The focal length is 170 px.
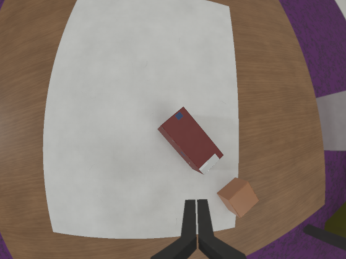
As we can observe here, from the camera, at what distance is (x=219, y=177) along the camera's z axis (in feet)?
0.82

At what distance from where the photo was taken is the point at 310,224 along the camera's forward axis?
1.11 m

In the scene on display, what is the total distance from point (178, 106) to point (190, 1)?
0.22 meters

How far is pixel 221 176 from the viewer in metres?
0.25

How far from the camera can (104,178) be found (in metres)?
0.22

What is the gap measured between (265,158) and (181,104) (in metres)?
0.17

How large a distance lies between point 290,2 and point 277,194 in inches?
94.86

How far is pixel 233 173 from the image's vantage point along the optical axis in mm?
255

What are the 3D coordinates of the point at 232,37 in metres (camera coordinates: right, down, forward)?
(0.107, -0.175, 0.278)

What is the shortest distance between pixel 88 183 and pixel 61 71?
17.4 centimetres

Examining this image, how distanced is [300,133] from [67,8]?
53.1cm

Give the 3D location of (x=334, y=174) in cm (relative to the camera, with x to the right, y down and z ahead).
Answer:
(178.4, 49.2, 125.5)

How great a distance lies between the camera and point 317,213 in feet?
3.84

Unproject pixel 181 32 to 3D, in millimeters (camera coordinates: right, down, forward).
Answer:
(10, -165, 260)

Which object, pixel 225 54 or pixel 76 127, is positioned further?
pixel 225 54

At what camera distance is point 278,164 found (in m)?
0.27

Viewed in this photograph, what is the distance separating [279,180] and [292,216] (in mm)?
108

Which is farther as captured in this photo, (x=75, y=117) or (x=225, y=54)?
(x=225, y=54)

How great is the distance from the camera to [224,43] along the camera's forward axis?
0.27 m

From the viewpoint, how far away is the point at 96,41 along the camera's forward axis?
0.23 m
